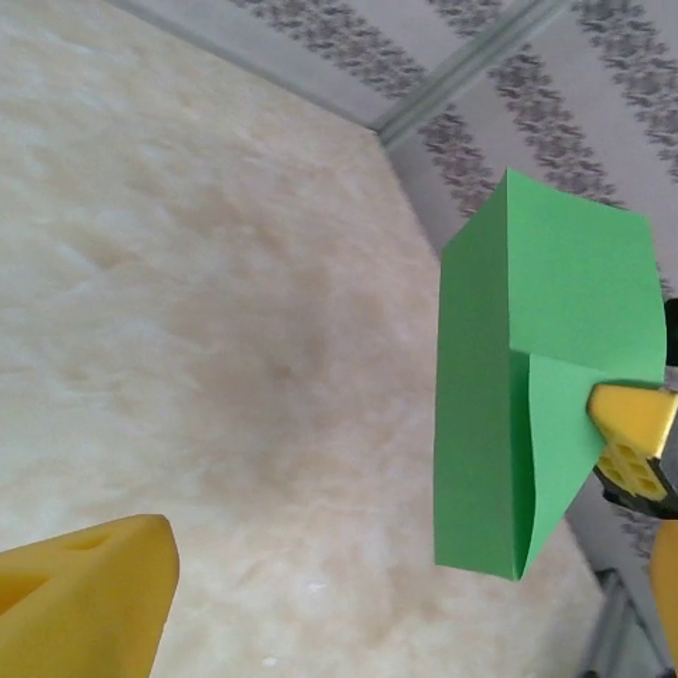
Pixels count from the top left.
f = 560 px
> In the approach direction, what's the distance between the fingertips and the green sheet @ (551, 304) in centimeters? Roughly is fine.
About 18 cm.
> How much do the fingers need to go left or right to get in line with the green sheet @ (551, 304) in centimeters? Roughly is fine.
Roughly 7 cm right for the green sheet @ (551, 304).
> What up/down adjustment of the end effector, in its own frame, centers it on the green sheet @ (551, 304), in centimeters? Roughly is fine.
For the arm to point straight at the green sheet @ (551, 304), its up/down shift in gripper coordinates is 3 cm down.
